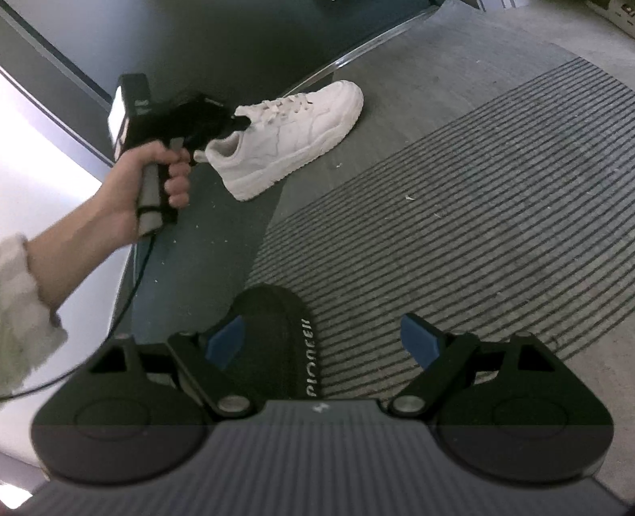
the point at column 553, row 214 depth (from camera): 20.3 cm
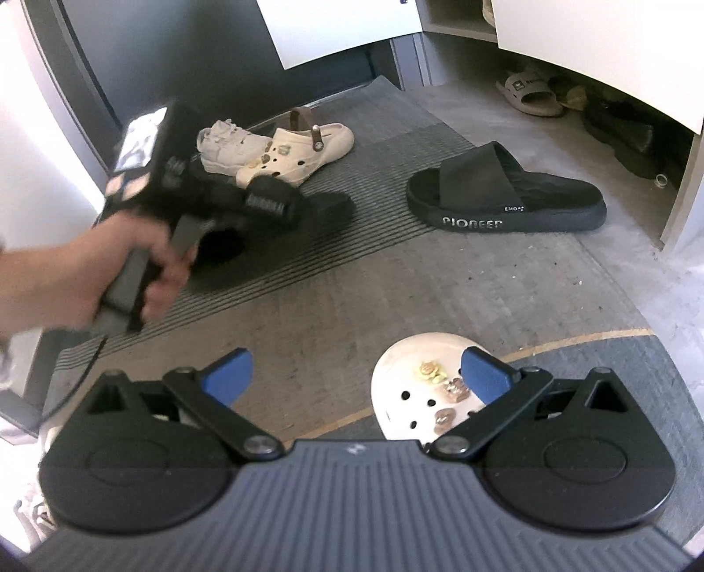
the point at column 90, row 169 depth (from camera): 68.8 cm
